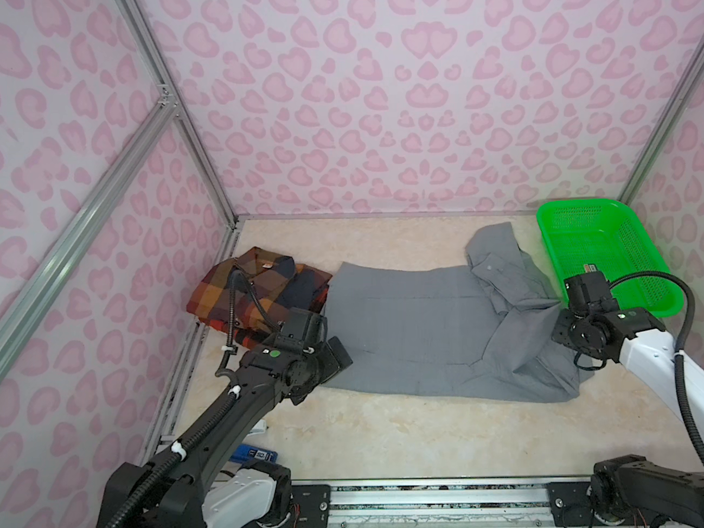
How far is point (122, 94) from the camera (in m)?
0.81
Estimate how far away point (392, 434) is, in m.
0.84
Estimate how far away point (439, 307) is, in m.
1.02
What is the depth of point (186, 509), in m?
0.39
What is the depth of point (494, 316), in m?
0.99
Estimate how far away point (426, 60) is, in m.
0.92
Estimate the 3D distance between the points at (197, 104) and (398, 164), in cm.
52.0
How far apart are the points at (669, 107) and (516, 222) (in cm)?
46.4
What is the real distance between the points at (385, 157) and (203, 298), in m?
0.58
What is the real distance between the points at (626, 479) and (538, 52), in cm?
84.3
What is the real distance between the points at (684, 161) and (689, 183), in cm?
5.6
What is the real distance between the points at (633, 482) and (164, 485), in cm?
62.8
